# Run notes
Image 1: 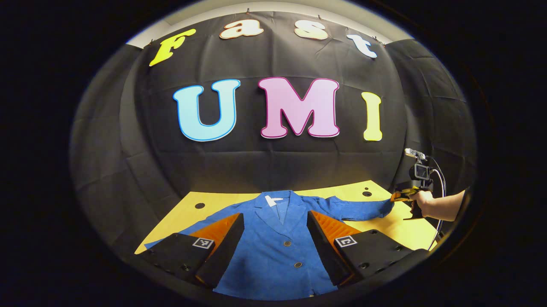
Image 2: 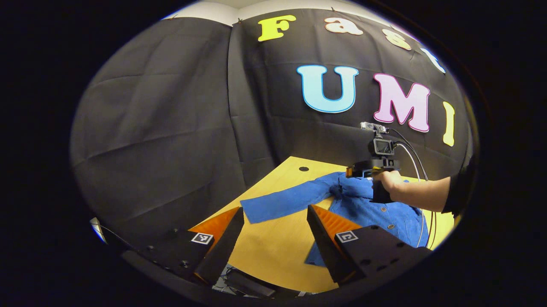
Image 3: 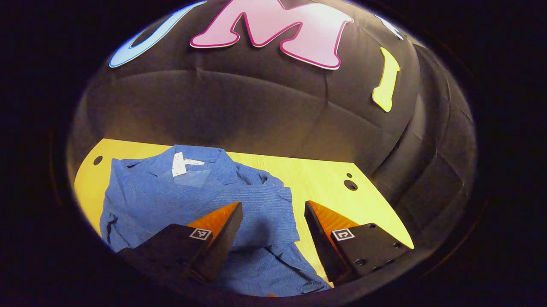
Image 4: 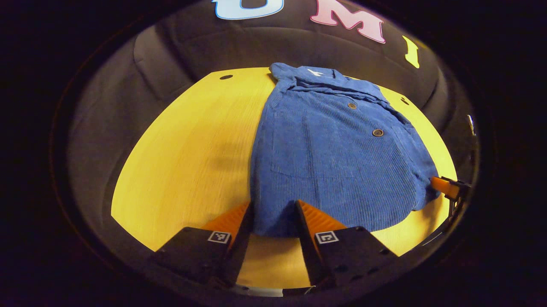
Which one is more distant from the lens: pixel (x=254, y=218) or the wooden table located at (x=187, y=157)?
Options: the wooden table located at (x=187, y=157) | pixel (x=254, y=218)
the wooden table located at (x=187, y=157)
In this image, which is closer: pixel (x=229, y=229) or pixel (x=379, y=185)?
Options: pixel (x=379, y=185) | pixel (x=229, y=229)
pixel (x=229, y=229)
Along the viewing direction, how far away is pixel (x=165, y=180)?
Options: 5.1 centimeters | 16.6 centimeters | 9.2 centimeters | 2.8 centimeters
16.6 centimeters
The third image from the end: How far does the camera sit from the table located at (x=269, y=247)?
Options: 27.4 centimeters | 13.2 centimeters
27.4 centimeters
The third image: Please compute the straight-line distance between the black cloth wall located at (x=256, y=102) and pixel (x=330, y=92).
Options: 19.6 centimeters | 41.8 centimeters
19.6 centimeters
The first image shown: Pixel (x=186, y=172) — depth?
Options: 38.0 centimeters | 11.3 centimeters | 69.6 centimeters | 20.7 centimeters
69.6 centimeters
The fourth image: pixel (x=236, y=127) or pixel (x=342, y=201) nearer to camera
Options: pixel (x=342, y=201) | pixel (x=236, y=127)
pixel (x=342, y=201)
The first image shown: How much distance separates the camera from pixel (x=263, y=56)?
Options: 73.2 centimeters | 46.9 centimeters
46.9 centimeters
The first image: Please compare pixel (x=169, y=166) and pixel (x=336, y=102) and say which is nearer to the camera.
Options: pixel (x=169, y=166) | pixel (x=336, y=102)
pixel (x=336, y=102)
